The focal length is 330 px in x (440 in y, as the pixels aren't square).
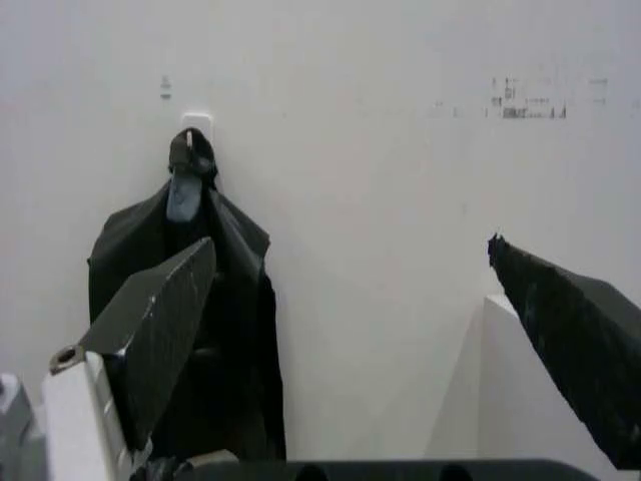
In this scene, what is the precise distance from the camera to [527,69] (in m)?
0.532

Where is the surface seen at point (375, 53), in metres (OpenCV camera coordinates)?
(0.098, -0.232, 0.524)

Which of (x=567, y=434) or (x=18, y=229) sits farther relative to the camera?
(x=18, y=229)

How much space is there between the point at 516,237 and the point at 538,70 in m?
0.212

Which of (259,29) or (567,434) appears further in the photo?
(259,29)

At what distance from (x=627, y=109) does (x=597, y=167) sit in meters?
0.086

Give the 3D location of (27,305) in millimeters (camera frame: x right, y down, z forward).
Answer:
(-487, 78, 544)

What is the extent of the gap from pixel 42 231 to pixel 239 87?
37.5 centimetres

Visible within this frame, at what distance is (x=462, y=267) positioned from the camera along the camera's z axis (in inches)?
21.99

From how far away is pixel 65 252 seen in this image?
1.767 ft

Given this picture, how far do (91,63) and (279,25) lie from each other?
30.4 cm

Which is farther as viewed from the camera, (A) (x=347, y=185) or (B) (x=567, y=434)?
(A) (x=347, y=185)

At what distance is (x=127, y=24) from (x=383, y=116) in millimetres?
423

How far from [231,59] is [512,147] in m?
0.480

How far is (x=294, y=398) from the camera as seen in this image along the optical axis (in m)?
0.574

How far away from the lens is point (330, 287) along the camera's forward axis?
55.6cm

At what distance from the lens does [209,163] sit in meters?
0.496

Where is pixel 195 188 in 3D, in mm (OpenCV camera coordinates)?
(-180, -62, 489)

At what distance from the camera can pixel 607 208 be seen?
0.555m

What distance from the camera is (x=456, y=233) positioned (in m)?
0.553

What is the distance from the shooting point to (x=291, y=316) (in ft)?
1.838
